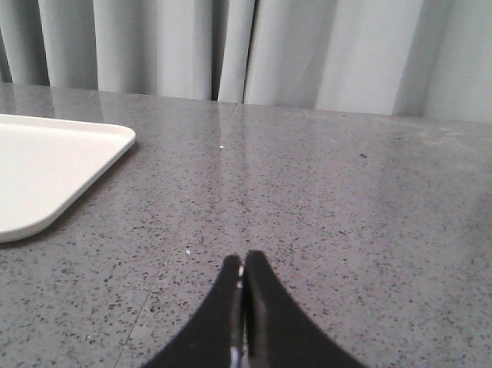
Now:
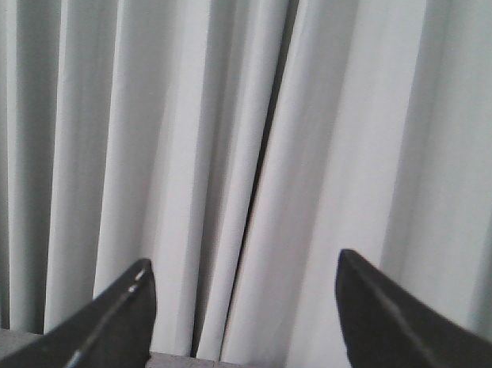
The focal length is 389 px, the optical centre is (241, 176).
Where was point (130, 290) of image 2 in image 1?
on the gripper
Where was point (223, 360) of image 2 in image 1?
[247, 102]
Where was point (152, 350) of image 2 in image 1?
[170, 97]
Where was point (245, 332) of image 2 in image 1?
[270, 67]
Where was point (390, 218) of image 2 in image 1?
out of view
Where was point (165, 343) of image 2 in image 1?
[183, 88]
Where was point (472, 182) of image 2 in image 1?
out of view
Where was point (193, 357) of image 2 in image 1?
[214, 100]
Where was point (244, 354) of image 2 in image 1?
[269, 94]
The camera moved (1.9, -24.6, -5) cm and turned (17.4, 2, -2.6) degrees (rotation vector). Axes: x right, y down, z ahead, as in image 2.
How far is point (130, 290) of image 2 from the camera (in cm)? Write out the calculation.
Match in image 1: it moves with the camera, so can't triangulate
Depth by eye ≈ 9.3 cm
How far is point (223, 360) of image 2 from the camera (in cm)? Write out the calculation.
Match in image 1: (247, 102)
Lens distortion: small
Without the rotation = (247, 102) rotated by (-17.4, -2, 2.6) degrees = (234, 221)
Parallax in y = 221 - 360 = -139 px
Pixels from centre = 221 - 176 = 45 px
Depth = (focal length * move down - pixels from centre * move ahead) / parallax = (389 * (-24.6) - 45 * (-5)) / (-139) = (-9569.4 - (-225)) / (-139) = -9344.4 / (-139) = 67.2 cm
